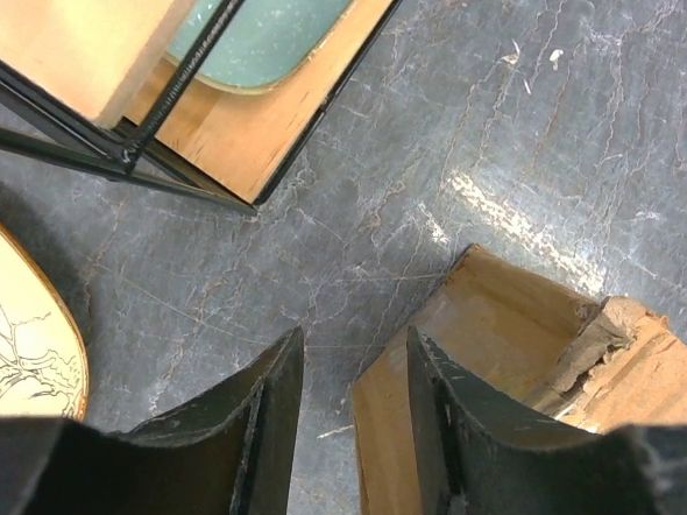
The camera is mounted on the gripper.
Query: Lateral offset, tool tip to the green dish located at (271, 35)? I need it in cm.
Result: 4.0 cm to the left, roughly.
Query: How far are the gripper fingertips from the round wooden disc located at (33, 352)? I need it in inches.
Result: 7.7 in in a straight line.
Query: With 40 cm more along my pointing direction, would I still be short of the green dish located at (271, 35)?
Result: nope
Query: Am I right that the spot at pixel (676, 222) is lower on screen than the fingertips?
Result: Nope.
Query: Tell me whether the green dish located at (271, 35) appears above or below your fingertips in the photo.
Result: In the photo, the green dish located at (271, 35) is above the fingertips.
